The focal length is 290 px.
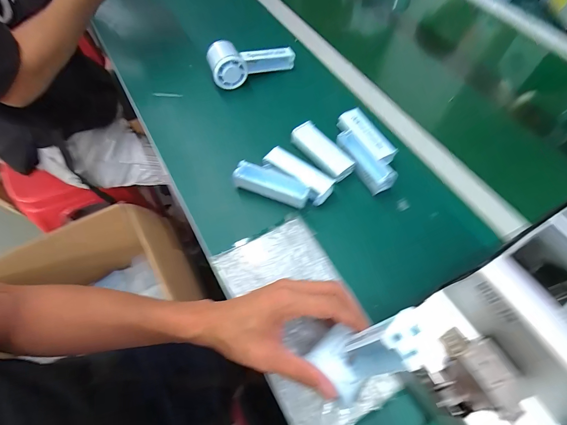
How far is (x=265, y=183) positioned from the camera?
394mm

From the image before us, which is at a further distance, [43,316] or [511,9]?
[511,9]

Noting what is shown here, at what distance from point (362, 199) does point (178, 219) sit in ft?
2.42

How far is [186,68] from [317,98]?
0.823ft

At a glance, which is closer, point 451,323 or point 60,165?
point 451,323

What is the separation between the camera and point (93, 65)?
2.041ft

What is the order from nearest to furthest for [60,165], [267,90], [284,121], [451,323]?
1. [451,323]
2. [267,90]
3. [284,121]
4. [60,165]

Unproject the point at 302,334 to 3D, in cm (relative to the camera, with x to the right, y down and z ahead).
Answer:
(2.1, 13.6, 32.6)

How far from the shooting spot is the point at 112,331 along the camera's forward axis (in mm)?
306

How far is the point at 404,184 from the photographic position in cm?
41.7

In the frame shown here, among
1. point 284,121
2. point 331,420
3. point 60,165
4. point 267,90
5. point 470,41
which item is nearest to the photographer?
point 331,420

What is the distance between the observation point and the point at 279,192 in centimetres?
39.3

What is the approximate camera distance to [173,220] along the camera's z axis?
98.2cm

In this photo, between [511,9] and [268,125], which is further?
[511,9]

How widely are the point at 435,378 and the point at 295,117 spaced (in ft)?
1.60

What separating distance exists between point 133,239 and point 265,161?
0.61m

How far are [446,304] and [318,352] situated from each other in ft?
0.41

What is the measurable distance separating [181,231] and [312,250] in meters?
0.76

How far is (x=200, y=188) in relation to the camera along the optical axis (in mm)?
777

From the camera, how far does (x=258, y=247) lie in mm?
369

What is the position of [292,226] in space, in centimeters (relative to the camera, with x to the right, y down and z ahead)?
(1.2, 1.8, 39.1)

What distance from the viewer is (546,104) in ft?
2.63

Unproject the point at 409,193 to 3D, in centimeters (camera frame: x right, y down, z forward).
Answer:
(17.9, -2.6, 41.4)
